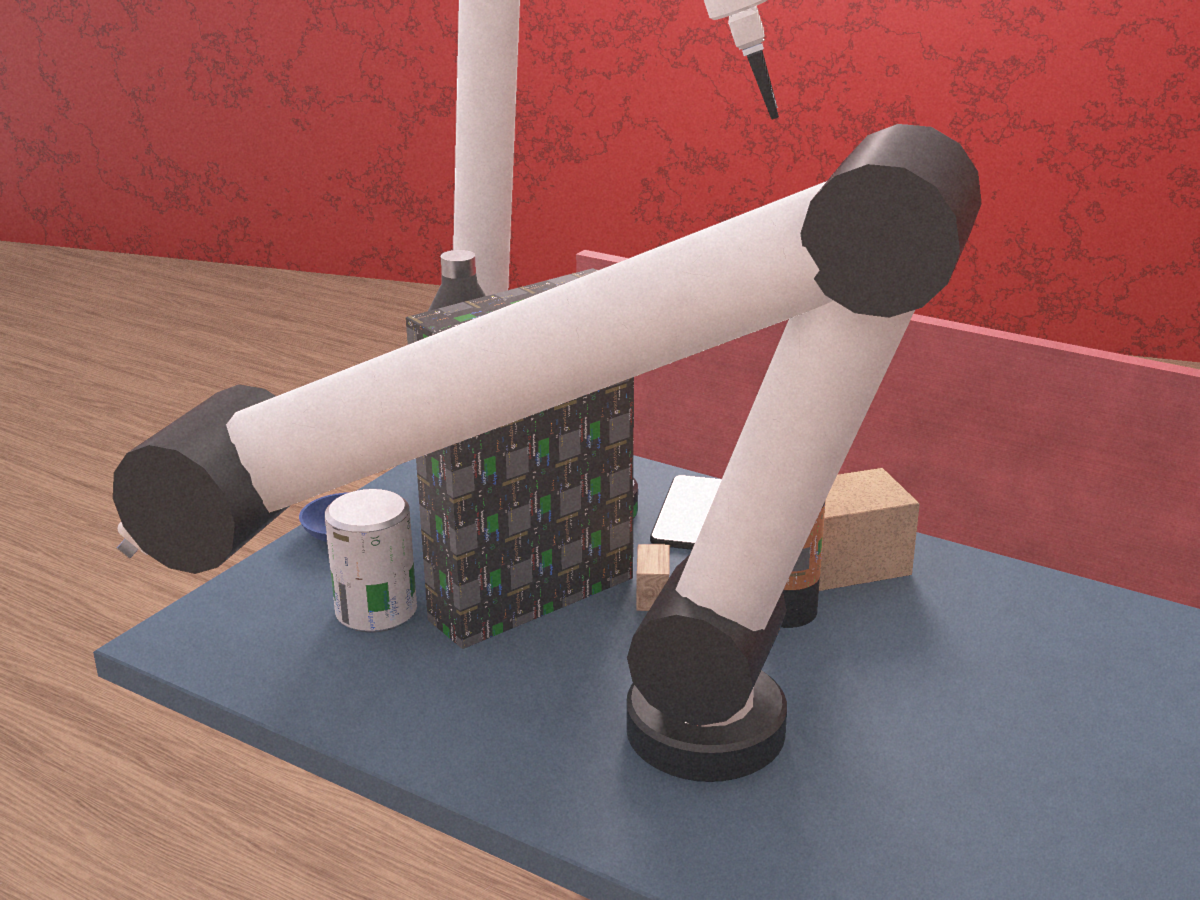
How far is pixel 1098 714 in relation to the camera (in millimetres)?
1151

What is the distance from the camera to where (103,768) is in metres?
2.511

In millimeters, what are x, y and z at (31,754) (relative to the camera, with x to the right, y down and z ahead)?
(-1023, 548, 2547)

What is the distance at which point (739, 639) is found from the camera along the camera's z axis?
3.372 ft

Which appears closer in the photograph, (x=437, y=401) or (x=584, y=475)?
(x=437, y=401)

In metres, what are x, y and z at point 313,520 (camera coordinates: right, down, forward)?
(-0.289, 0.071, 1.427)

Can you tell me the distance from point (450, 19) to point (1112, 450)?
3.265 meters

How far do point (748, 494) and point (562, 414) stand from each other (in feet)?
0.895

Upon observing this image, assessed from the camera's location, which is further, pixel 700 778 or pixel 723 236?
pixel 700 778

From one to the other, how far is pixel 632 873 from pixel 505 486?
1.162 ft

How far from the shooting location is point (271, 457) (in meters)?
0.945

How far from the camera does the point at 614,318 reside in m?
0.899

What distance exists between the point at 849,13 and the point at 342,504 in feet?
10.338

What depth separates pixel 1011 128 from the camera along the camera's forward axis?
398.2 centimetres

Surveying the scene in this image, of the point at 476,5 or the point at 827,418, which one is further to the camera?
the point at 476,5

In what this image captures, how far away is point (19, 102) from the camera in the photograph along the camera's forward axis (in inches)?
193.70

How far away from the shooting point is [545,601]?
4.203ft
